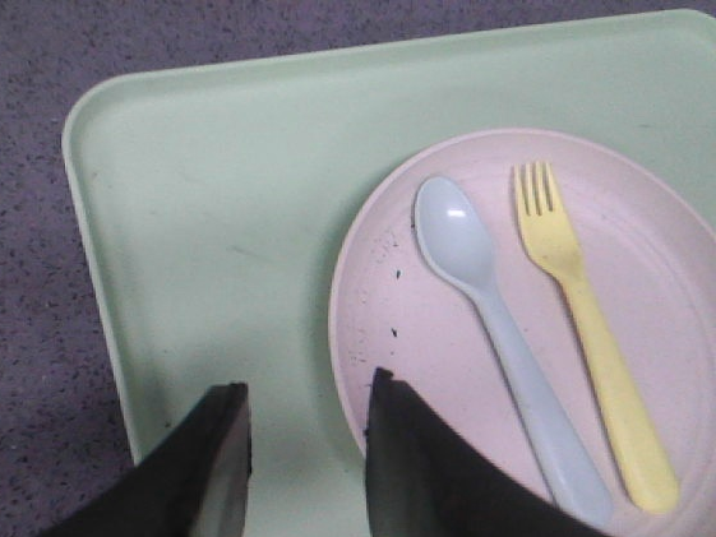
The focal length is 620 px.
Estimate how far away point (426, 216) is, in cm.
28.0
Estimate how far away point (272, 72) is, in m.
0.30
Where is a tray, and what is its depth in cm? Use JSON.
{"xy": [221, 179], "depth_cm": 28.0}
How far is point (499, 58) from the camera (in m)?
0.34
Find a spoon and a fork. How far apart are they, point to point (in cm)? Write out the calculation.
Spoon: pixel (451, 232), depth ~ 28.1 cm
Fork: pixel (550, 239), depth ~ 29.5 cm
Difference across the image ~ 5.0 cm
Depth difference = 29.5 - 28.1 = 1.4 cm
Distance = sqrt(difference across the image**2 + depth difference**2) = sqrt(5.0**2 + 1.4**2) = 5.2 cm
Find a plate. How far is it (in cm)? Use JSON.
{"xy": [400, 319], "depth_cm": 27.1}
